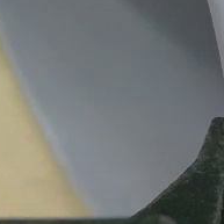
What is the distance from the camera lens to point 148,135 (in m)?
0.248

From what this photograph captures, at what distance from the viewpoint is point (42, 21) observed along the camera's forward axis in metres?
0.265

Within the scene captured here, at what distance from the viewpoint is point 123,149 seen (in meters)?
0.260

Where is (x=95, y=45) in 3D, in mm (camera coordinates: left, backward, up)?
(7, -258, 33)

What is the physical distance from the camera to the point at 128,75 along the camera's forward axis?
253 millimetres

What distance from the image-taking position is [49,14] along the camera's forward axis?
0.859 feet

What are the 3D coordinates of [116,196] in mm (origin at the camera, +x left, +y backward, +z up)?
(-4, -265, -42)

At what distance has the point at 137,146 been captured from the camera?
0.254 metres

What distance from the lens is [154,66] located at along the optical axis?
24.2cm

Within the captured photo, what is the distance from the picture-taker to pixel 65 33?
0.863 feet

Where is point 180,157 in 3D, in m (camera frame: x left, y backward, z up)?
(-0.031, -0.233, -0.021)

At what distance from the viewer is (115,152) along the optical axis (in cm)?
26.4
